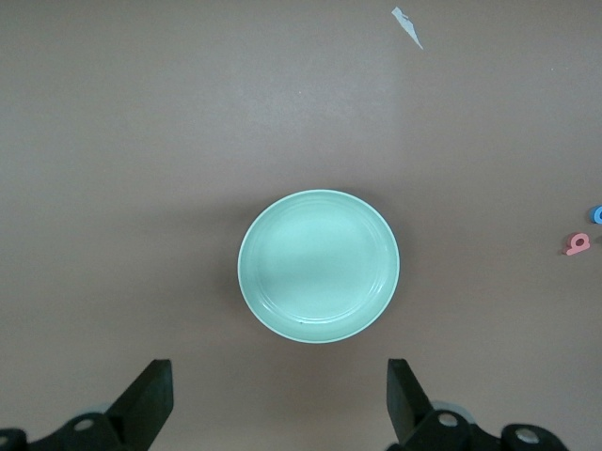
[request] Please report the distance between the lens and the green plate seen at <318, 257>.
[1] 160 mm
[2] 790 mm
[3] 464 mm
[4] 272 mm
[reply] [3] 464 mm
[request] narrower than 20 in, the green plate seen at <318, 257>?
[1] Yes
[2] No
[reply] [1] Yes
